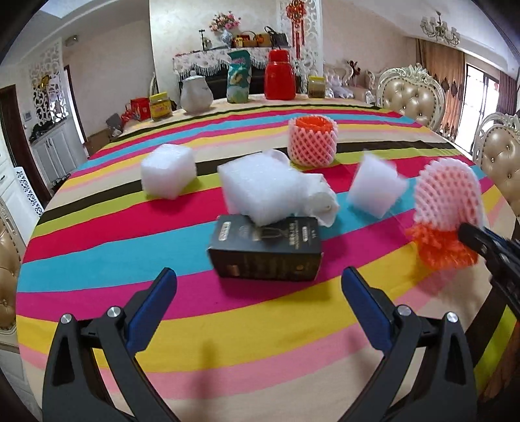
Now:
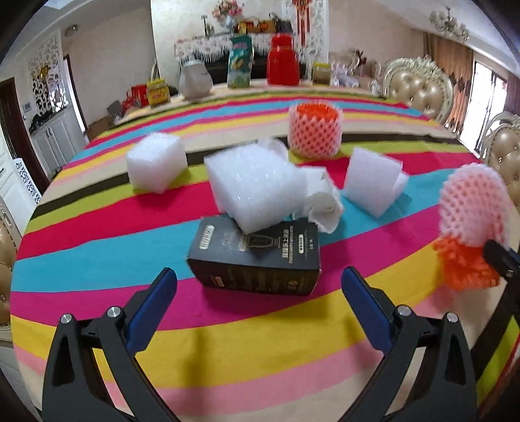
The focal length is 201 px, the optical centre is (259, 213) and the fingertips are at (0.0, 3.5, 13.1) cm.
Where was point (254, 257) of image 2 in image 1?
[267, 245]
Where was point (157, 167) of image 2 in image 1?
[169, 175]
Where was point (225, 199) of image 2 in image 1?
[238, 200]
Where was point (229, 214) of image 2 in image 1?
[242, 212]
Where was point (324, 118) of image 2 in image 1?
[320, 130]
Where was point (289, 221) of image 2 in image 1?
[294, 217]
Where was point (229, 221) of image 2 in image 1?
[243, 218]
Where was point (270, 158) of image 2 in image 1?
[276, 165]
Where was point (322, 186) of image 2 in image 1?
[321, 187]
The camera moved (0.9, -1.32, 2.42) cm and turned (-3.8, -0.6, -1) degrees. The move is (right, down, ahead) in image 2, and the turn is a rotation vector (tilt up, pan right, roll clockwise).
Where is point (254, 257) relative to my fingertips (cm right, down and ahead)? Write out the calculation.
Same point in image 1: (267, 245)
Lens distortion: small
With the camera's turn undone = (267, 245) rotated by (3.8, 0.6, 1) degrees = (269, 232)
Disparity in y = 232 - 257 = -25 px
Pixels from centre = 232 - 213 = 19 px
Depth = (focal length * move down - pixels from centre * move ahead) / disparity = (201 * (-1.32) - 19 * 2.42) / (-25) = (-265.32 - 45.98) / (-25) = -311.3 / (-25) = 12.5 cm
Right of the camera = (x - centre x) * depth / focal length = (254 - 259) * 12.5 / 201 = -0.3 cm
Down from the camera = (y - centre y) * depth / focal length = (257 - 213) * 12.5 / 201 = 2.7 cm
From the fingertips = (right, down, depth) - fingertips = (-0.3, 2.7, 12.5) - (0.0, 3.5, 13.1) = (-0.3, -0.8, -0.6) cm
Would the fingertips close on that exact spot? yes
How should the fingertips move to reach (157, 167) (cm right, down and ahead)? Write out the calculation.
Same point in image 1: (169, 175)
Lens distortion: too large to triangulate
Estimated depth: about 20.5 cm
Right of the camera: about -11.7 cm
Down from the camera: about -5.4 cm
From the fingertips = (right, down, depth) - fingertips = (-11.7, -5.4, 20.5) - (0.0, 3.5, 13.1) = (-11.7, -8.9, 7.4) cm
Would the fingertips close on that exact spot? no
